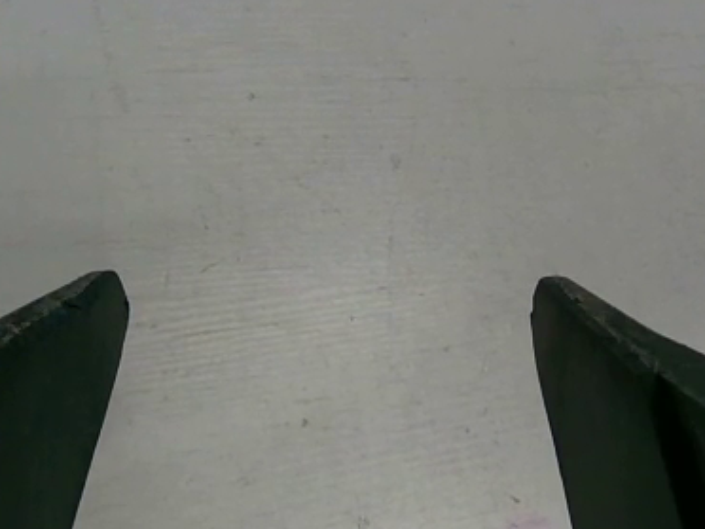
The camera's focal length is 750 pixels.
* **camera range to the spot at (x=260, y=54):** 12.8 inches
* **measured depth of the spot at (x=688, y=395):** 3.4 inches
* **the spot at (x=622, y=328) distance from lens:** 4.4 inches
* **farther from viewpoint the spot at (x=97, y=311) vs the spot at (x=400, y=143):** The spot at (x=400, y=143)
* **distance camera to the spot at (x=12, y=54):** 11.6 inches
* **the spot at (x=21, y=42) depth (from camera):** 11.7 inches
* **d(the spot at (x=688, y=395), the spot at (x=21, y=42)):** 11.5 inches
